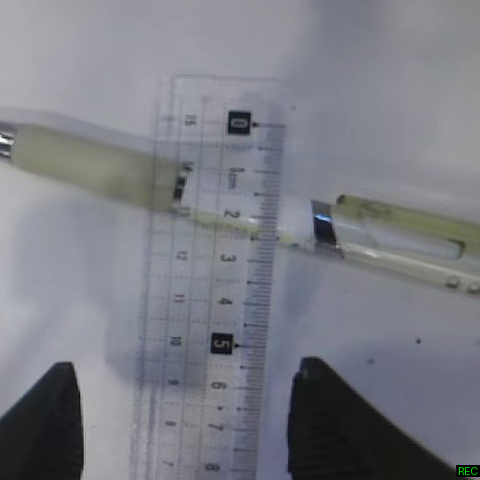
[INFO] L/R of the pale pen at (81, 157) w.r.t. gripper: left
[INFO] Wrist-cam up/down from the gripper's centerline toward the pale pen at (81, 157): up
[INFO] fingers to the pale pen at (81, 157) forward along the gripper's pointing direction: 3.0 cm
